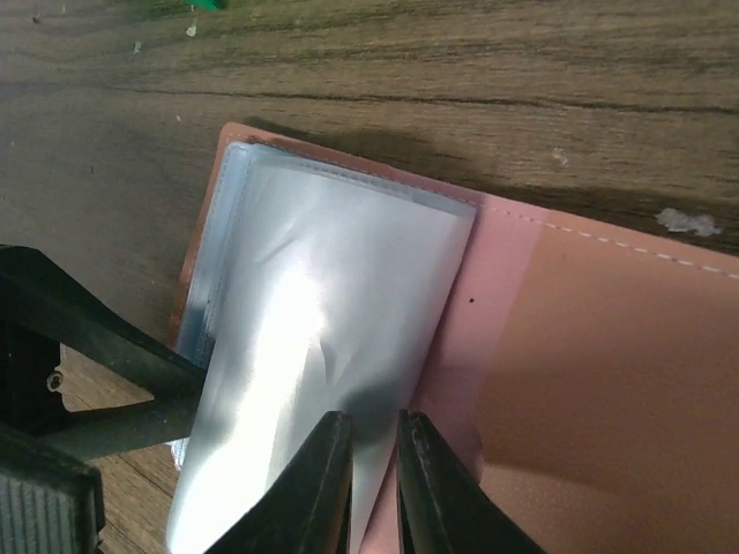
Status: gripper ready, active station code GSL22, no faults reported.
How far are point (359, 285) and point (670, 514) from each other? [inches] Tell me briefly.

About 2.8 inches apart.

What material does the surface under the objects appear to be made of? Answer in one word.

Wood

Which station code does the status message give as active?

Station code GSL22

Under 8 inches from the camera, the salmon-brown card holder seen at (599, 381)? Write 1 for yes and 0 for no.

1

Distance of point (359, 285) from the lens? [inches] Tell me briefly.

3.7 inches or so.

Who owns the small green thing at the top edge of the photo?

The photo can't show who owns the small green thing.

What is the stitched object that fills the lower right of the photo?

It looks like an open salmon-brown card holder or wallet.

